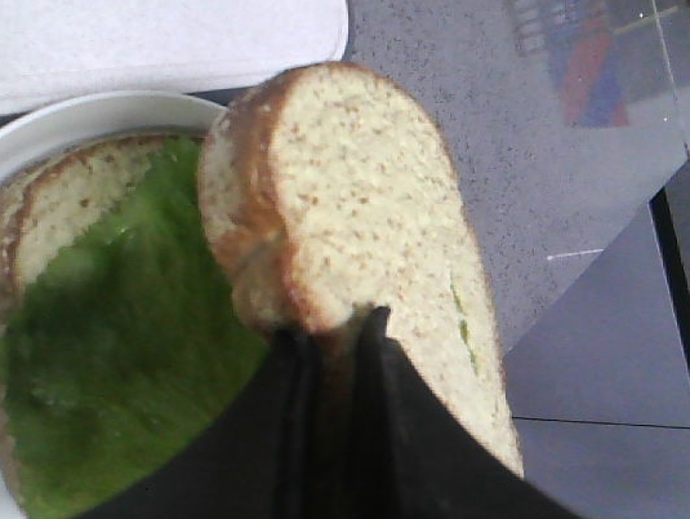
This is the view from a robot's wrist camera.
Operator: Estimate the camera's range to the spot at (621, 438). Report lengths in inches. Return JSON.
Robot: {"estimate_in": 39}
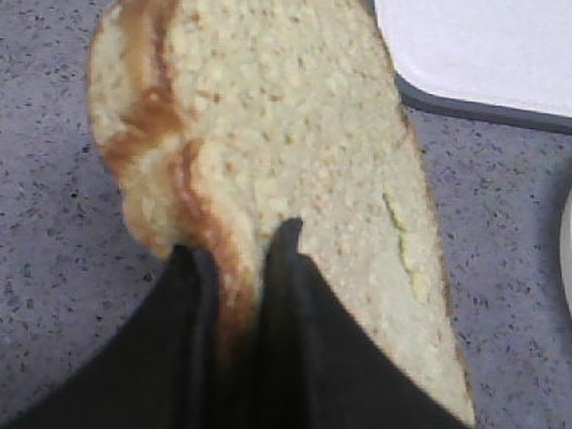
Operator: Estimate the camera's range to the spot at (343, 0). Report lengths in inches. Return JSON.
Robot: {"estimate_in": 7}
